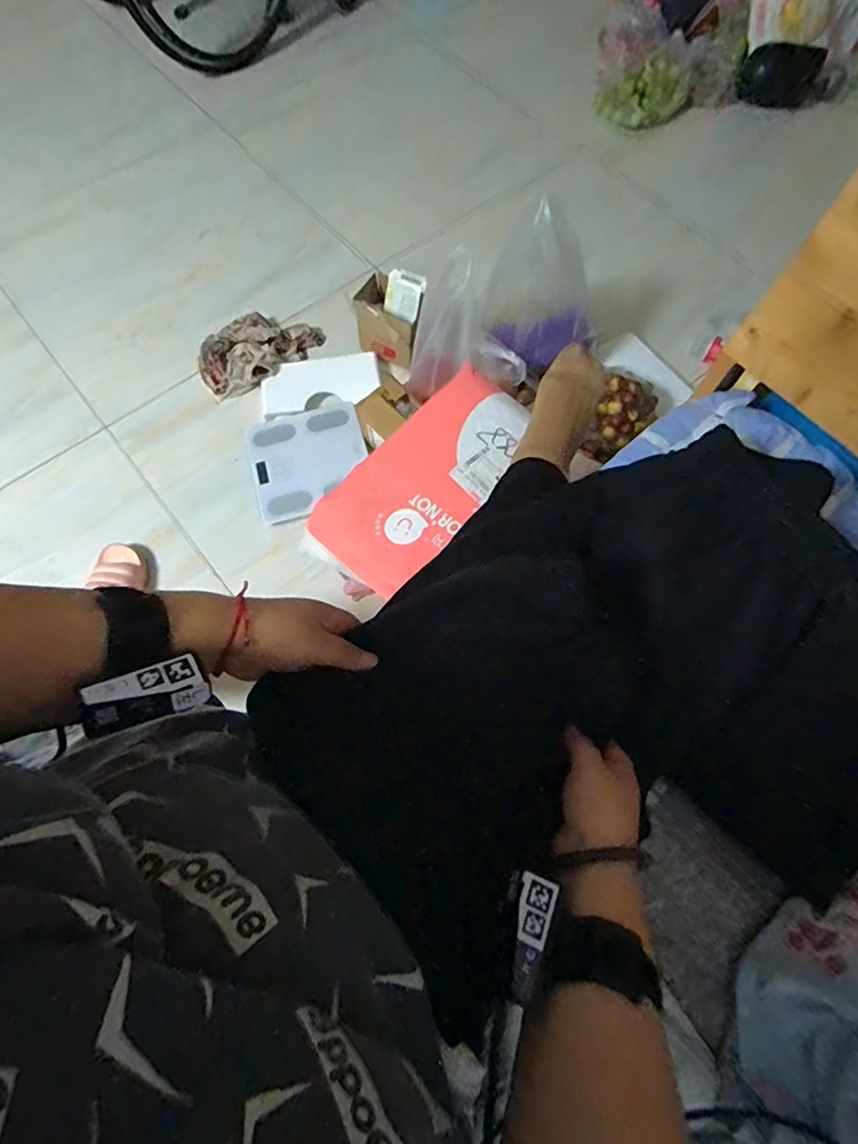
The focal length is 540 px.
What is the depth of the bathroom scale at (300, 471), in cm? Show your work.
Opposite edges: (253, 479), (367, 449)
Physical span ~ 26.2 cm
Span in pixels = sqrt((367 - 253)**2 + (479 - 449)**2) = 118 px
Distance from the camera = focal length * physical span / span in pixels = 540 * 26.2 / 118 = 119.9 cm
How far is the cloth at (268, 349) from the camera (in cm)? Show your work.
Opposite edges: (211, 392), (320, 328)
Physical span ~ 30.1 cm
Span in pixels = sqrt((320 - 211)**2 + (392 - 328)**2) = 126 px
Distance from the camera = focal length * physical span / span in pixels = 540 * 30.1 / 126 = 129.0 cm
